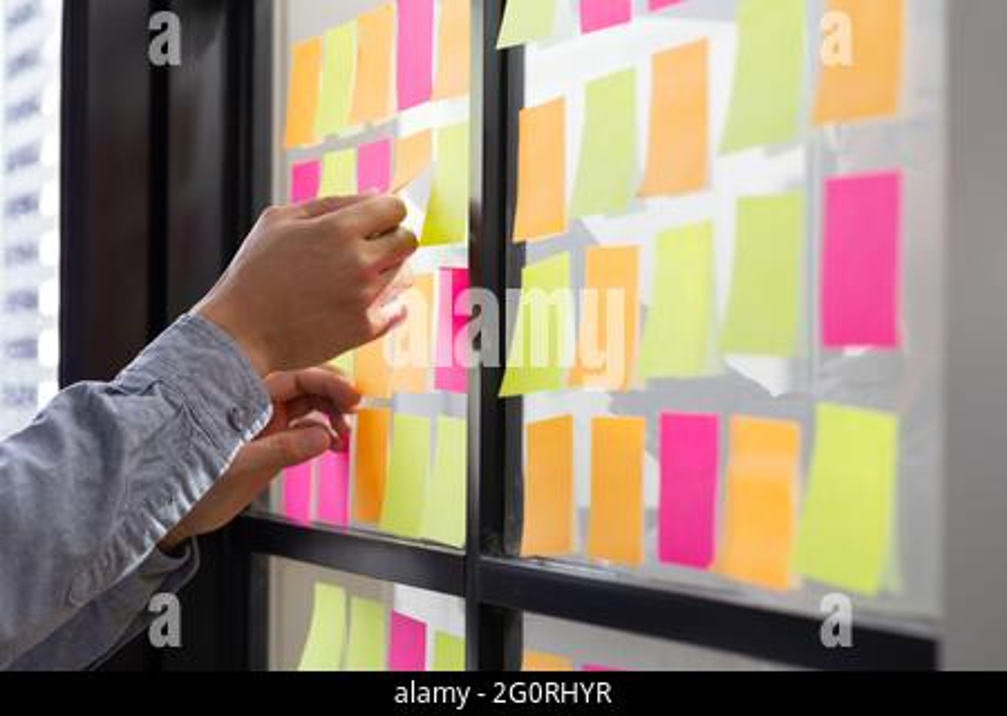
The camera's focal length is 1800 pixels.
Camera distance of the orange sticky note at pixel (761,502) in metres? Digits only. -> 0.824
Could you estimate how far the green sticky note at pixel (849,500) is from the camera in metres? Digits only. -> 0.788
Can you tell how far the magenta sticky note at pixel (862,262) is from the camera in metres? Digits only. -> 0.784
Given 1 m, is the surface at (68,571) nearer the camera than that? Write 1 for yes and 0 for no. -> 1
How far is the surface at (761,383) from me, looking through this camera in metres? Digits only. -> 0.833
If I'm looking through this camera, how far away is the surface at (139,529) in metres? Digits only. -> 0.831
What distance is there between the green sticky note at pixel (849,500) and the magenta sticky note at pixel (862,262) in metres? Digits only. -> 0.104
